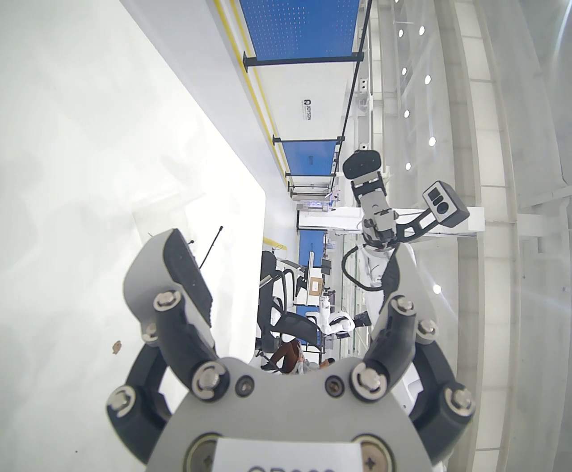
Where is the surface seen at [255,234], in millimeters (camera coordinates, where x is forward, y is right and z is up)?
(714, -116, 5)

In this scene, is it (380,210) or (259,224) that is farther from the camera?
(259,224)

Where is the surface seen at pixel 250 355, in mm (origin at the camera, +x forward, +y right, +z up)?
(699, -134, -395)

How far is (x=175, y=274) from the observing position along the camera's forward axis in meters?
0.09

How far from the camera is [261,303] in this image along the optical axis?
137.1 cm

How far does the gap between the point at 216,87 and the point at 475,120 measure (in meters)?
4.38

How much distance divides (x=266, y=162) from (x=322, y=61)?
1541mm

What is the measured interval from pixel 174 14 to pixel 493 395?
20.036 feet

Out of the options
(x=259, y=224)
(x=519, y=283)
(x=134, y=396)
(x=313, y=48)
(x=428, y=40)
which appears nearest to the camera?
(x=134, y=396)

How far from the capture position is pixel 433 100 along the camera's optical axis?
4259 mm

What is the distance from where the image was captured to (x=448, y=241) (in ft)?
14.41

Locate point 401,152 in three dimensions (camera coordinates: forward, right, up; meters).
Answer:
(5.003, 2.608, 1.987)

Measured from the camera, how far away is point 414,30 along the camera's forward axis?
4302 mm

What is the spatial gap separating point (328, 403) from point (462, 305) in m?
5.45

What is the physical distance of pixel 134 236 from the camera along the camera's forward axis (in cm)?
23.8

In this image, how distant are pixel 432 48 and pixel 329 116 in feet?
11.93

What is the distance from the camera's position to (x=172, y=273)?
0.09 m

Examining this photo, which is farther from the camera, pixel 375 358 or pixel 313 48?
pixel 313 48

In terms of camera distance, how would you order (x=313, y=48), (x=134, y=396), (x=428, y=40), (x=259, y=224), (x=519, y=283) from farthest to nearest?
(x=428, y=40) > (x=519, y=283) > (x=313, y=48) > (x=259, y=224) > (x=134, y=396)

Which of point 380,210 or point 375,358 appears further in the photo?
point 380,210

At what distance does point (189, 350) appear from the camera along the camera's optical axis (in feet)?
0.22

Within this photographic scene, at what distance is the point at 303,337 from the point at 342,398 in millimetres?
1417

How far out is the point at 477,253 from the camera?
389.9cm
